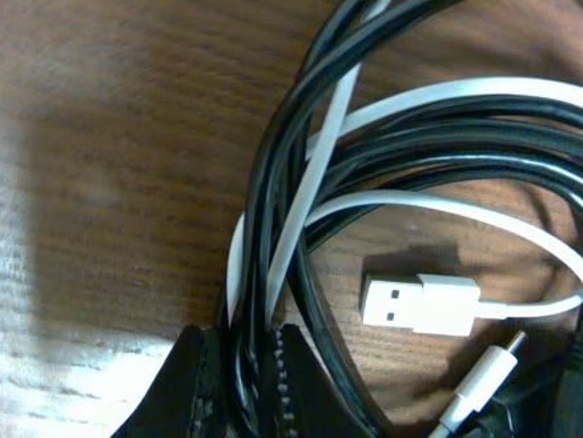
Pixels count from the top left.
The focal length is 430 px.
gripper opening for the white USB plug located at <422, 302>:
1.5 centimetres
